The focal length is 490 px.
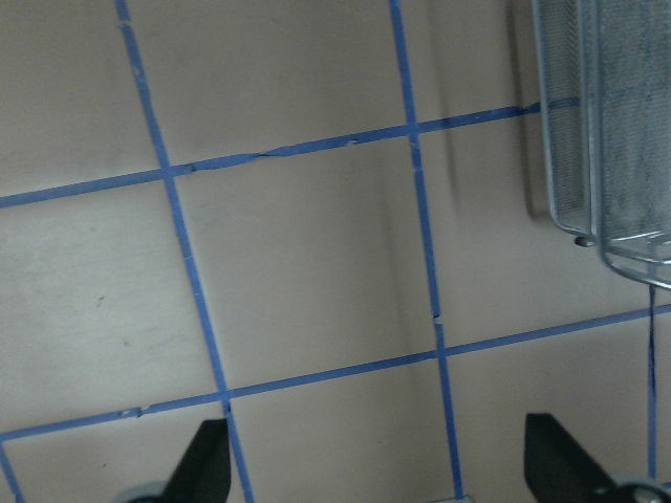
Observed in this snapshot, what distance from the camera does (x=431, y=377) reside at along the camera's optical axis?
1.770ft

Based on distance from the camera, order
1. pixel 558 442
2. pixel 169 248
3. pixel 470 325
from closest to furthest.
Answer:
pixel 558 442 → pixel 169 248 → pixel 470 325

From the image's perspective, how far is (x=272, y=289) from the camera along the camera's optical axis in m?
0.499

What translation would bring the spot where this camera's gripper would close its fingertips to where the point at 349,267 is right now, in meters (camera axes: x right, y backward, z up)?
(0.001, -0.340, 0.041)

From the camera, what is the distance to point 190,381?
51.6 centimetres

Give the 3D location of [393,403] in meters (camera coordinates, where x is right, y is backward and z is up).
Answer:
(0.062, -0.544, -0.170)

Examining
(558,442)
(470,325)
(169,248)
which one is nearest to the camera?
(558,442)

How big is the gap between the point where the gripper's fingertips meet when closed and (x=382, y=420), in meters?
0.411

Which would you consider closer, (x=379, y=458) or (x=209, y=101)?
(x=209, y=101)

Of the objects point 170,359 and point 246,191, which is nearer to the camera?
point 246,191

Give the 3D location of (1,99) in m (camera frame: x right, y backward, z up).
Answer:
(-0.301, -0.433, 0.137)

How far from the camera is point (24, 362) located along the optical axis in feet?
1.622

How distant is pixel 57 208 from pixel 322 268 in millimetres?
259

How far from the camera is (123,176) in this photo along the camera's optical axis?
0.458 metres

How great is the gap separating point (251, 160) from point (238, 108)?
49mm

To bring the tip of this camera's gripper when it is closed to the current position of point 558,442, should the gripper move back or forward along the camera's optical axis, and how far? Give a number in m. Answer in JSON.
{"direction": "back", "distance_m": 0.035}

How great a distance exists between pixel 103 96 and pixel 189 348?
0.841 feet

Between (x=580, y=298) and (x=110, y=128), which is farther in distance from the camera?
(x=580, y=298)

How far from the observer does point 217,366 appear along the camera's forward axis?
20.23 inches

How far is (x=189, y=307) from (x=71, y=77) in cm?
23.8

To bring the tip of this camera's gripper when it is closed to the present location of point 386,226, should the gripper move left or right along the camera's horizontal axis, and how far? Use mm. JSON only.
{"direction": "right", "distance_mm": 37}

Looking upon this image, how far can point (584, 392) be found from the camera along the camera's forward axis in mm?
560

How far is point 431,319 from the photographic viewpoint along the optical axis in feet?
1.712

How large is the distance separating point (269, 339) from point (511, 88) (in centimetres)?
34.7

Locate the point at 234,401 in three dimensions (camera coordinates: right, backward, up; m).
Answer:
(-0.111, -0.526, -0.162)

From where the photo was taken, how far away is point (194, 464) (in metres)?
0.119

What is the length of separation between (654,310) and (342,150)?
392 millimetres
